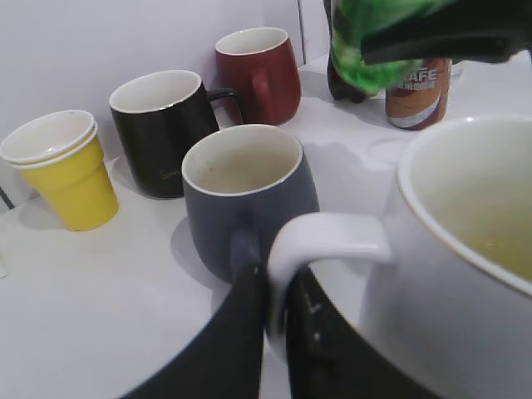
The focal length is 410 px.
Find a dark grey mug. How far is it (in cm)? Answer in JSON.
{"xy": [248, 194], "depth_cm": 23.2}
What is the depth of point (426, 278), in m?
0.090
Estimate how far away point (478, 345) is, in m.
0.086
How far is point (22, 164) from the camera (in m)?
0.298
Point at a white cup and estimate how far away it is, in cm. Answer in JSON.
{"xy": [450, 274], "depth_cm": 8.4}
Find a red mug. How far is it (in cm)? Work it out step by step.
Location: (257, 75)
Edges: (220, 85), (297, 70)
Size in the image = sqrt((297 - 220)^2 + (85 - 70)^2) = 78 px
Actual size: about 8.4 cm
Depth = focal length * actual size / size in the image = 410 * 8.4 / 78 = 44.2 cm
